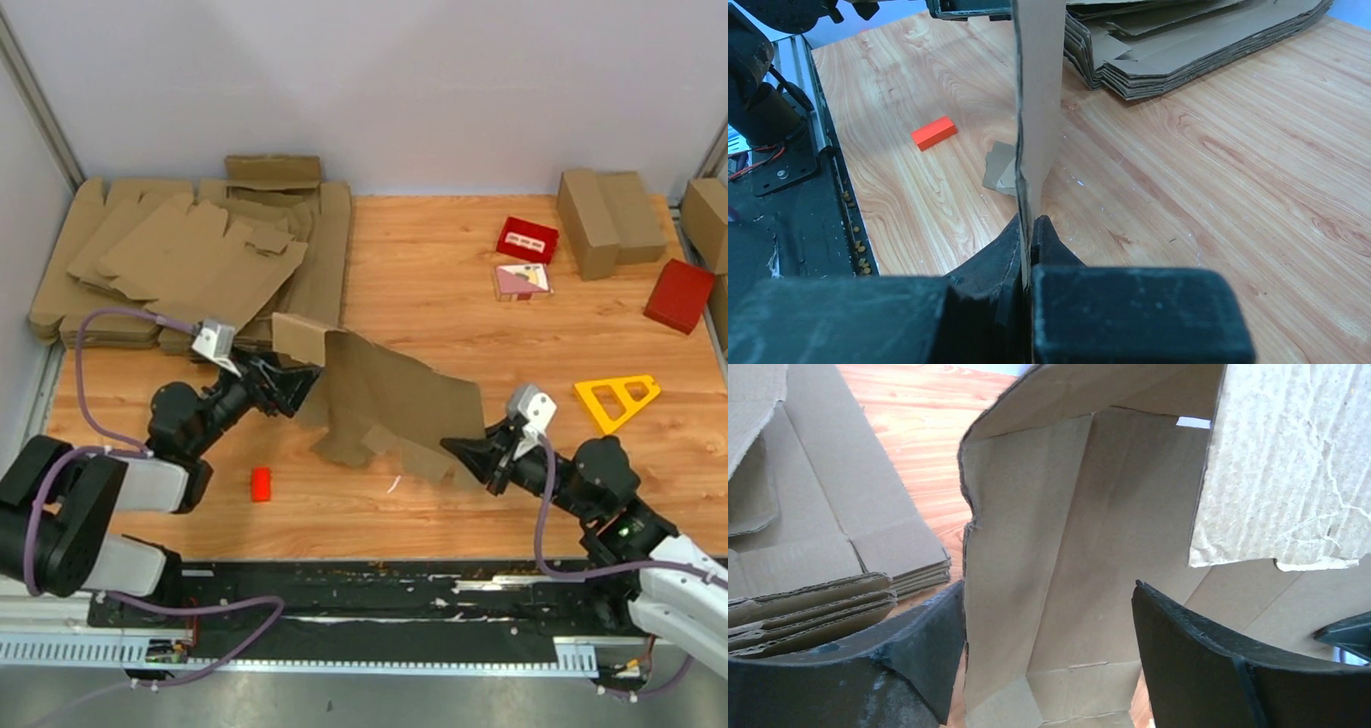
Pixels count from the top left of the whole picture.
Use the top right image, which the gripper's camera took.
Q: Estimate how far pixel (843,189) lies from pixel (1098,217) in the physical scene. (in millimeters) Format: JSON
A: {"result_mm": 289}
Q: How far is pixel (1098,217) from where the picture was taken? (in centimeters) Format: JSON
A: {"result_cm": 31.5}
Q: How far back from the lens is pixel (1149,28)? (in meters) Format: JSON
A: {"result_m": 0.452}
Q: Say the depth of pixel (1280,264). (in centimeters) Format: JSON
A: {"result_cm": 27.1}
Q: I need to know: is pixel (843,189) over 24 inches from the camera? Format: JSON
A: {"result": false}
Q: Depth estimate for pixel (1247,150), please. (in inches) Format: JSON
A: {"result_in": 13.7}
